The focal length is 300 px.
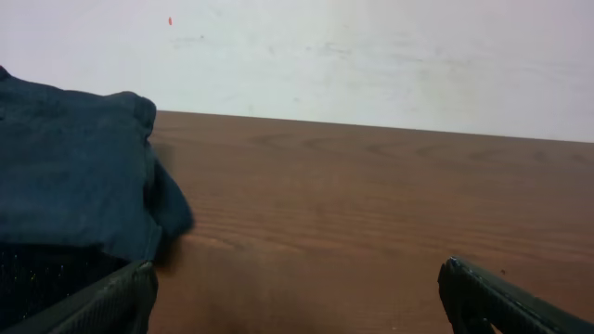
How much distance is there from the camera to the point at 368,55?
55.6 cm

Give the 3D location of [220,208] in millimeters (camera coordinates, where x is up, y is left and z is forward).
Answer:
(-49, 96, 367)

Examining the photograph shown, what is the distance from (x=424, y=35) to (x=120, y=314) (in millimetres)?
605

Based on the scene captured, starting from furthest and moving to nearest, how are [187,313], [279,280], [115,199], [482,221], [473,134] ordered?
[473,134] > [482,221] > [279,280] > [187,313] > [115,199]

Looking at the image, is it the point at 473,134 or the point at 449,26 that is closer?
the point at 449,26

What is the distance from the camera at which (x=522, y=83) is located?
1.947 ft

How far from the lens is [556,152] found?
0.604 m

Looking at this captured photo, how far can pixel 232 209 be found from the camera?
36.7cm

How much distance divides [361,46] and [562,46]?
1.249ft

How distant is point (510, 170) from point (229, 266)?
49.9cm

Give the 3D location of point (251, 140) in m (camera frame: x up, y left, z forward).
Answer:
(0.047, 0.084, 0.525)

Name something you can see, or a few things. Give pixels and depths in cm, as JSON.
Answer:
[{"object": "navy garment", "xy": [75, 176], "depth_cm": 22.5}]

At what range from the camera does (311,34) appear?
1.751ft

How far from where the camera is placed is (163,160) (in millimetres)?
444

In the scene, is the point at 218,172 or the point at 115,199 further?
the point at 218,172

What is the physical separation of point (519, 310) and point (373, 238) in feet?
0.947

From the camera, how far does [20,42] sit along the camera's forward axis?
523 mm

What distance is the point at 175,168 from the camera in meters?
0.431
